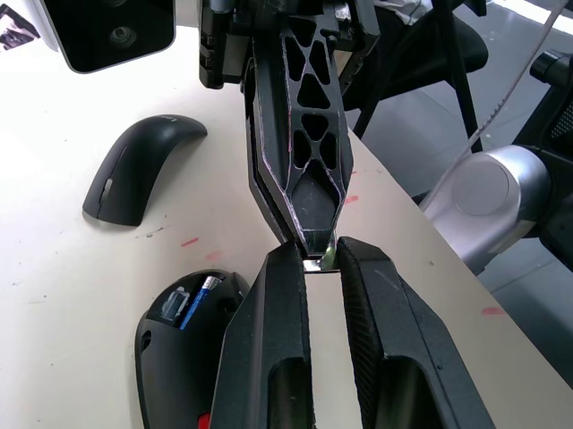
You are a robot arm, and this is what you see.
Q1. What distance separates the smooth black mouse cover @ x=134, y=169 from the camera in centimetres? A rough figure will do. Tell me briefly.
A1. It's 24 cm away.

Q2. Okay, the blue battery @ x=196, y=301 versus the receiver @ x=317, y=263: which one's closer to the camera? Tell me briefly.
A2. The receiver is closest.

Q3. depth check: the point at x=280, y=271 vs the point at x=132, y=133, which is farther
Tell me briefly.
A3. The more distant is the point at x=132, y=133.

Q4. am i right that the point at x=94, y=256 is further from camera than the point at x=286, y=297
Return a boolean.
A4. true

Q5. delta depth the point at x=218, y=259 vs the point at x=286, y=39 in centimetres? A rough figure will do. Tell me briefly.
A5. It's 10 cm farther away.

